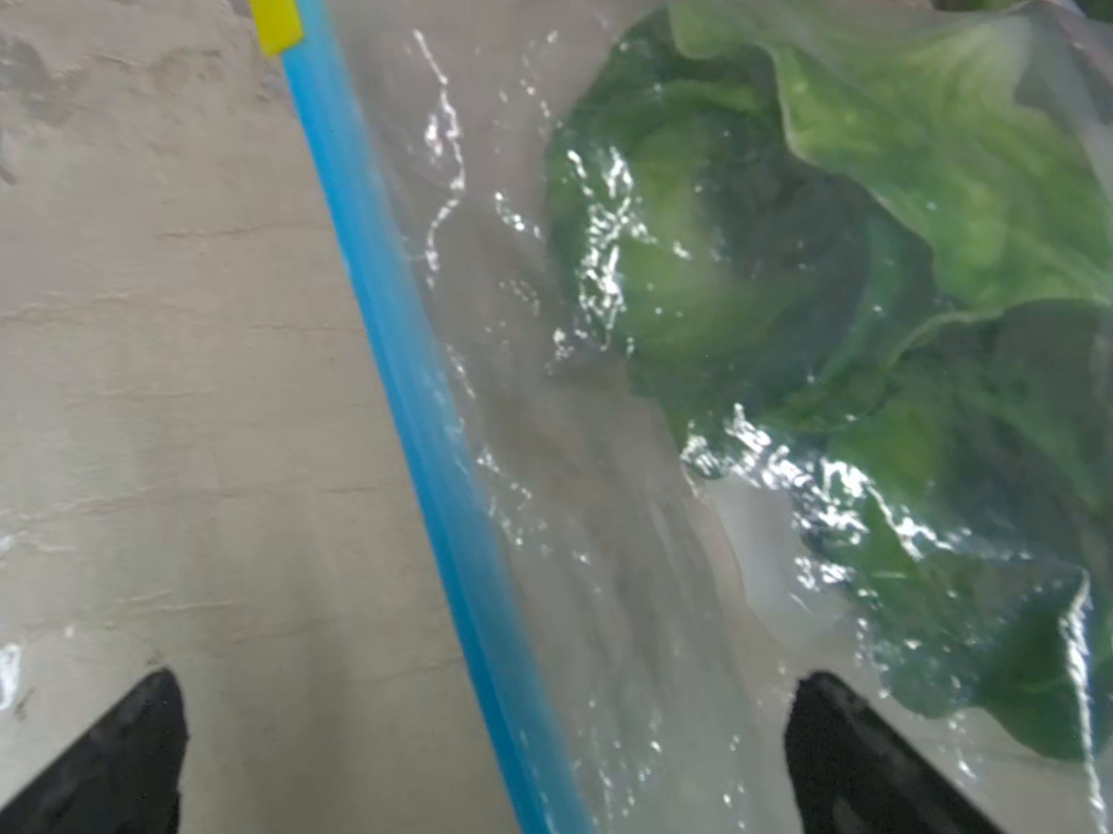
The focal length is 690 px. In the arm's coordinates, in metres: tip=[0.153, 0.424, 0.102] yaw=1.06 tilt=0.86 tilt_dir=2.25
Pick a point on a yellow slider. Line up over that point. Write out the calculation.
Yellow slider: at (276, 10)
Going straight down, the gripper lands at: (357, 660)
Offset right in the picture ≈ -0.039 m
Offset up in the picture ≈ 0.117 m
Picture right, in the arm's axes = (cos(yaw), sin(yaw)) = (cos(1.06), sin(1.06)) = (0.489, 0.872)
Picture up, in the arm's axes = (-sin(yaw), cos(yaw)) = (-0.872, 0.489)
Move = offset right * picture right + offset up * picture up = -0.039 * (0.489, 0.872) + 0.117 * (-0.872, 0.489) = (-0.121, 0.023) m
Target = tip + move = (0.153, 0.424) + (-0.121, 0.023) = (0.032, 0.447) m
Distance to move = sqrt((-0.121)^2 + 0.023^2) = 0.123 m
Lined up to begin with (within 0.02 m)? 0.123 >= 0.02, so no
